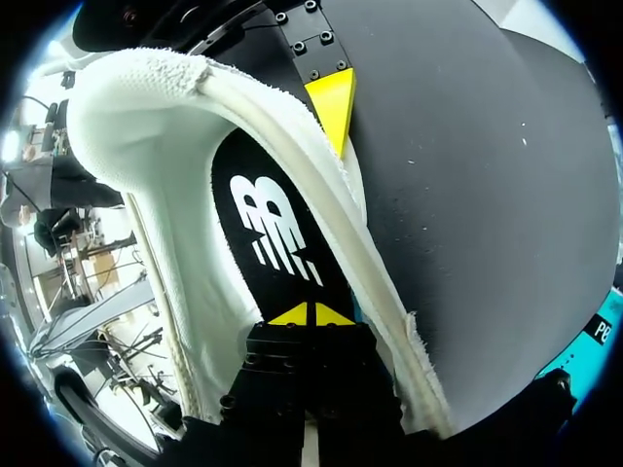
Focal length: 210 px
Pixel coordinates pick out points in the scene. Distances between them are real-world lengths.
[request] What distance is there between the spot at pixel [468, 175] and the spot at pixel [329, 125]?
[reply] My estimate is 9.1cm.
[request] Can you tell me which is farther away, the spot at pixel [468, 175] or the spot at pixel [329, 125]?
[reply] The more distant is the spot at pixel [468, 175].
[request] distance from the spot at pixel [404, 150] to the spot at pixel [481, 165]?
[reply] It's about 5.4cm.
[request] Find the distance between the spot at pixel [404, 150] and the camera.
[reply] Roughly 10.5cm.
